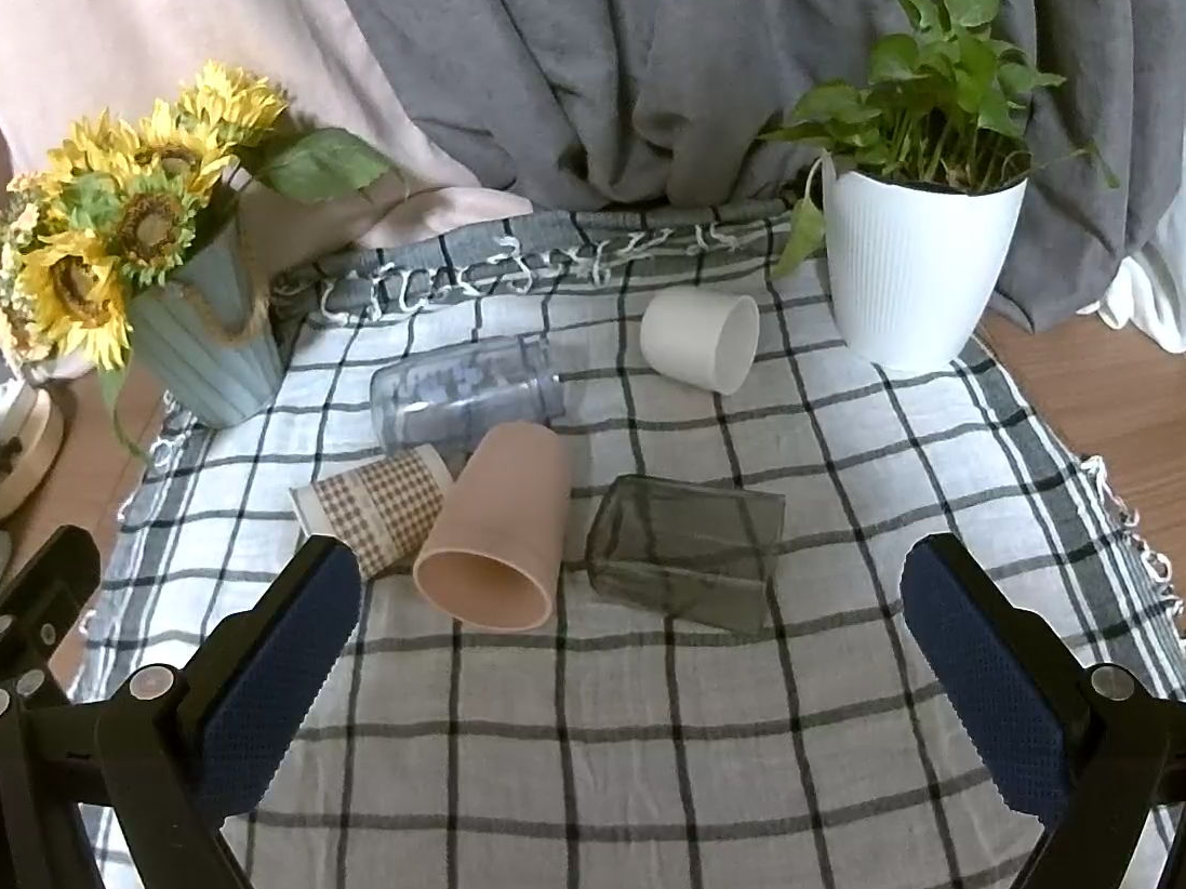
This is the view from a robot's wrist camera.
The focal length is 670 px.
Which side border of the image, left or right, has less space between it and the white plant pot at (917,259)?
right
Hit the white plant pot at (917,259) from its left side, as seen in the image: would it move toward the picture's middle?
no
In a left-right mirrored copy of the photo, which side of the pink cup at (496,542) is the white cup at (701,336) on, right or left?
left
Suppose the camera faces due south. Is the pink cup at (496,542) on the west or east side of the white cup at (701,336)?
east
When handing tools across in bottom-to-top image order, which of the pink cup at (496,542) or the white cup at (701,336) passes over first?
the pink cup
